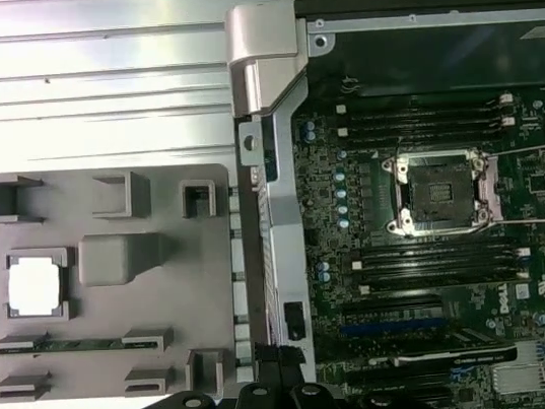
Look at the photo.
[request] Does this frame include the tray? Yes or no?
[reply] Yes
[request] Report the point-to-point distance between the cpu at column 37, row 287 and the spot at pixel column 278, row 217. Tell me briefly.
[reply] They're about 25.5 cm apart.
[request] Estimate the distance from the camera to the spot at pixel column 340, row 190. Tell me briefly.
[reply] I'd say 36.1 cm.
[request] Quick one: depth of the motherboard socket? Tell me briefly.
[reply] Estimated at 37.1 cm.
